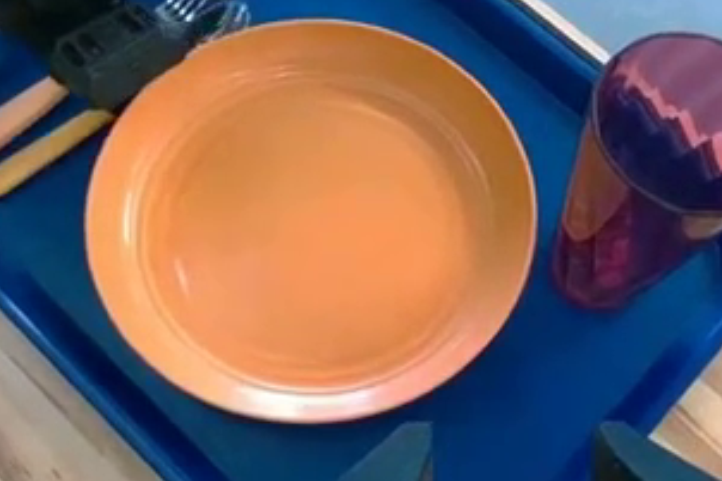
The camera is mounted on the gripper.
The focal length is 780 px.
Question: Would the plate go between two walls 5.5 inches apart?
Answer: no

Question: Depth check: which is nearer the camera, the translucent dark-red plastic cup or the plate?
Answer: the translucent dark-red plastic cup

